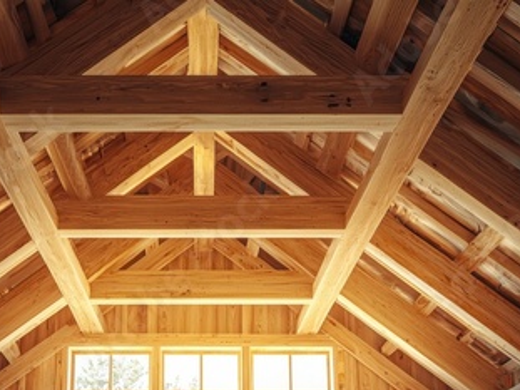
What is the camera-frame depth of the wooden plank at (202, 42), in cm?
535.2
